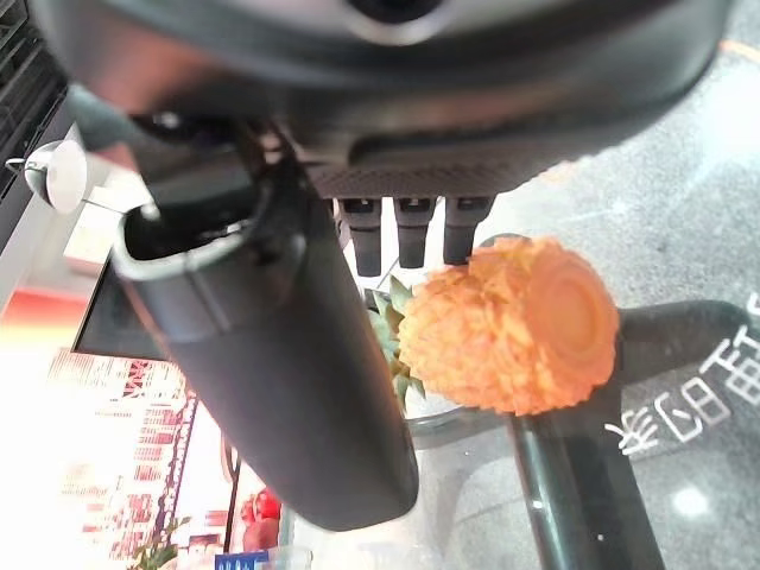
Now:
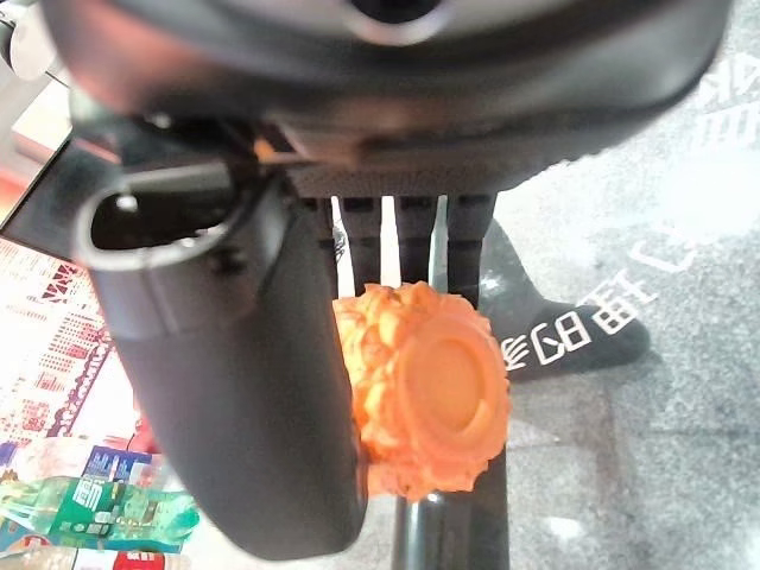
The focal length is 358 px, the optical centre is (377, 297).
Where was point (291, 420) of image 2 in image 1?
on the gripper
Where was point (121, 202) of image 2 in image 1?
on the gripper
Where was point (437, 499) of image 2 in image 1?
out of view
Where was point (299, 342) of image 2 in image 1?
on the gripper
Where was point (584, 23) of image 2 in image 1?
on the gripper
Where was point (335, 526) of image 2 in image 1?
on the gripper
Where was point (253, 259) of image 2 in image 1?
on the gripper
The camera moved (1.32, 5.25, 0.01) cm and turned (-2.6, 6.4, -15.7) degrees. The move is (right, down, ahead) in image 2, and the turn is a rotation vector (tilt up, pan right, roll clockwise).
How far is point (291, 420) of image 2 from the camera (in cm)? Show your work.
Match in image 1: it moves with the camera, so can't triangulate
Depth by eye ~ 6.1 cm
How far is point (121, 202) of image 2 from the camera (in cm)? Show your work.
Match in image 1: it moves with the camera, so can't triangulate
Depth by eye ~ 4.9 cm
